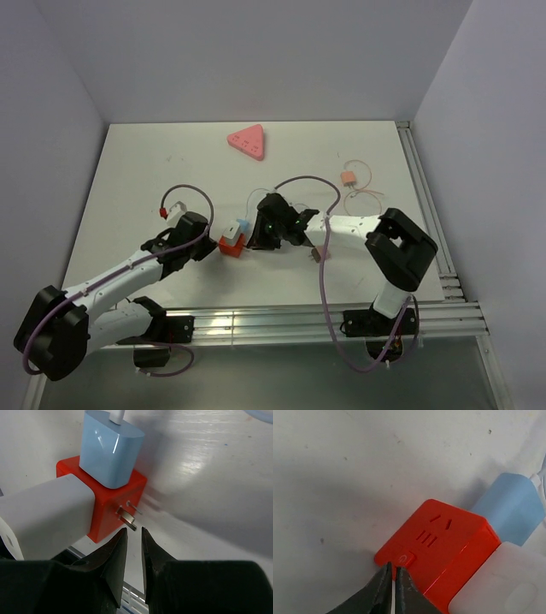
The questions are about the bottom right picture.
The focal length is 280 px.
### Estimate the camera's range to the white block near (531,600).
11.8cm.

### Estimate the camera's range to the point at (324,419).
15.3cm.

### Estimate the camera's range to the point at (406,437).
17.9cm.

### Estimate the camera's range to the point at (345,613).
7.9cm.

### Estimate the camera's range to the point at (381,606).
8.8cm.

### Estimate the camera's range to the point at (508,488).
17.9cm.

